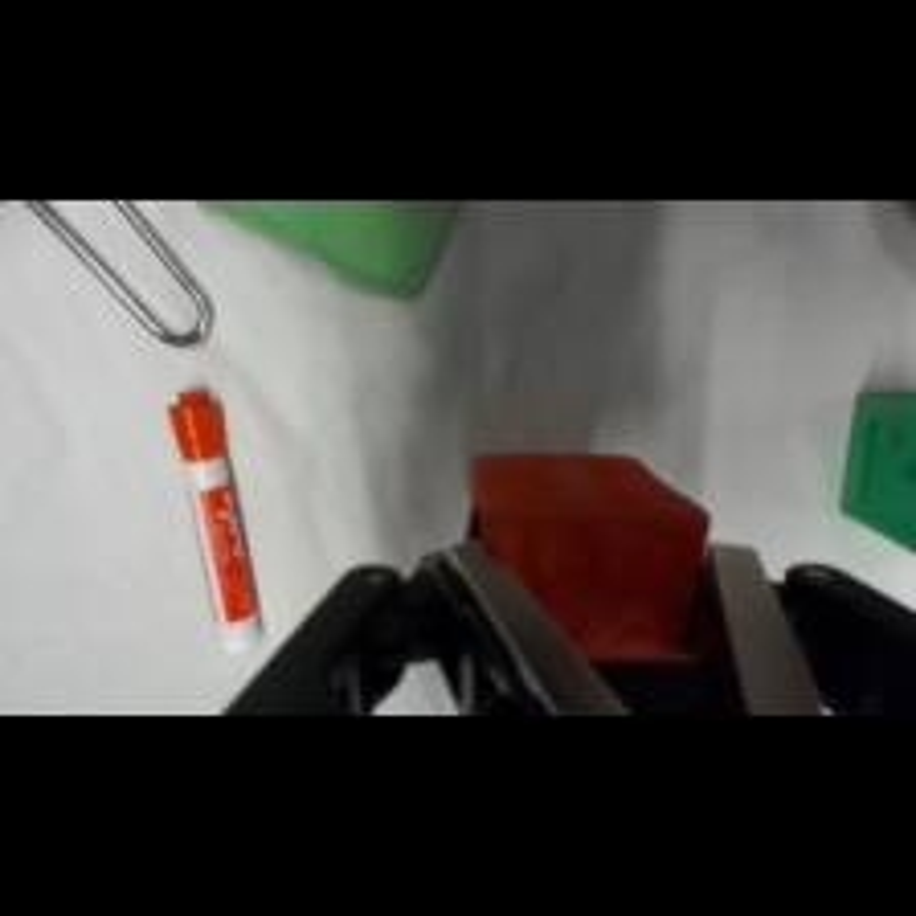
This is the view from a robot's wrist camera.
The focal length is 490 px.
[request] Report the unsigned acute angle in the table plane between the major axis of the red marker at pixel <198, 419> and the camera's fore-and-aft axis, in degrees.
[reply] 8 deg
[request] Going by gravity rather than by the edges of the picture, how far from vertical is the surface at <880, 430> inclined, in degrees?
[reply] 9 deg
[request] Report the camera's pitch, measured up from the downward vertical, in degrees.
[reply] 16 deg
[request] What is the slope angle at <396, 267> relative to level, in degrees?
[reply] 33 deg
